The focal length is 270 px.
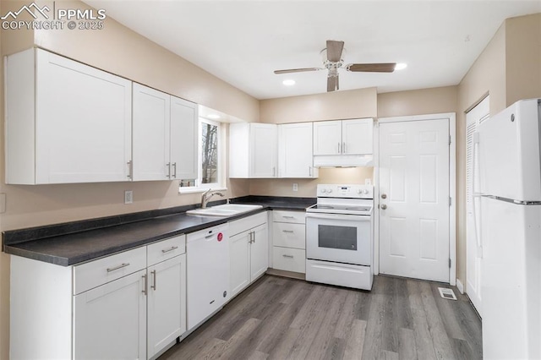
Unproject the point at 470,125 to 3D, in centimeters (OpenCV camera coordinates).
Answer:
(224, -61, 306)

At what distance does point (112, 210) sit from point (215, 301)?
126 cm

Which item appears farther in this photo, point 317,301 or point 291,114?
point 291,114

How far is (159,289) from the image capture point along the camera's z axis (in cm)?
196

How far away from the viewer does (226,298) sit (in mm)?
2789

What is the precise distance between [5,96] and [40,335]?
4.73 ft

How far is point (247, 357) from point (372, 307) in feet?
4.85

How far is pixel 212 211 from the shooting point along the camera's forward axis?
313cm

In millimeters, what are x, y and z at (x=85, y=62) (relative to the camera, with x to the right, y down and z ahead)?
(-1261, -805, 1862)

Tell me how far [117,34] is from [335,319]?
3093mm

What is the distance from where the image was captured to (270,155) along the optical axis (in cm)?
409

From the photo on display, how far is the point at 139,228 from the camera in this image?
7.14 ft

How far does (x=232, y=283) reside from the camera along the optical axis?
2.91 metres

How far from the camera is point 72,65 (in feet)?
5.71

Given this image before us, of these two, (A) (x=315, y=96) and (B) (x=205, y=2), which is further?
(A) (x=315, y=96)

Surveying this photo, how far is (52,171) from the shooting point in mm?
1649

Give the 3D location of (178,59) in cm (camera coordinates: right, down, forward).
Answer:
(-90, -119, 269)

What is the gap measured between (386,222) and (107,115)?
349cm

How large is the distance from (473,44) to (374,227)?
235cm

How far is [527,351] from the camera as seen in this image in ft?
4.21

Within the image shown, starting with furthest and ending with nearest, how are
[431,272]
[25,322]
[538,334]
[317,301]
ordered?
[431,272]
[317,301]
[25,322]
[538,334]

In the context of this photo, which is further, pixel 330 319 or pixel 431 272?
pixel 431 272

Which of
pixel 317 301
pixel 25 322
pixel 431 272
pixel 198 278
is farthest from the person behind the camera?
pixel 431 272
